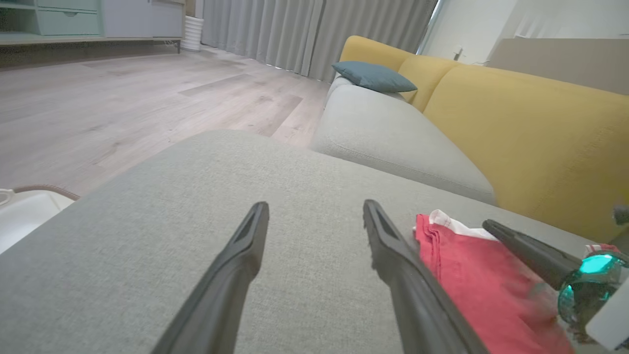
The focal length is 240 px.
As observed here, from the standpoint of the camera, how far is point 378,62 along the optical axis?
2562mm

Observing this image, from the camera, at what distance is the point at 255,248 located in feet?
0.268

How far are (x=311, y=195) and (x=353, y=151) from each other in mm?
354

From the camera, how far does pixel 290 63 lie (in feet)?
11.395

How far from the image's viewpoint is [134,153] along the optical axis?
925 mm

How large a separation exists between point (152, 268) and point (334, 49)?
3766mm

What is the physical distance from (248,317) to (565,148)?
2.641 feet

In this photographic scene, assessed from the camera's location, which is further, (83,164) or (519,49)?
(519,49)

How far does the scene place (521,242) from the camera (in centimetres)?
22.0

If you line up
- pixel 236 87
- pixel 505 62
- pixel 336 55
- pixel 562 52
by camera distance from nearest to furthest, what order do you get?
pixel 562 52 → pixel 505 62 → pixel 236 87 → pixel 336 55

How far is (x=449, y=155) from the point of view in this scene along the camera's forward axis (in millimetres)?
784

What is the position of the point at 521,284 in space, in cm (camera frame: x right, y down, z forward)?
(19.8, 9.3, 22.2)

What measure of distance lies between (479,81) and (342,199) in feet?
3.636

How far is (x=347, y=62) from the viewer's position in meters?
1.800

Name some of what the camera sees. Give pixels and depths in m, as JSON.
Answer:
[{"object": "garment", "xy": [471, 276], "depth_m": 0.216}, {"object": "yellow sofa", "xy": [516, 123], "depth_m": 0.752}, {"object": "blue pillow", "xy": [373, 76], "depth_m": 1.598}]

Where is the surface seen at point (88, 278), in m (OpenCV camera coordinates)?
(-0.181, 0.073, 0.184)

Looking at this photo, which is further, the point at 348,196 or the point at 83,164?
the point at 83,164

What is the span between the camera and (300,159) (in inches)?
17.34
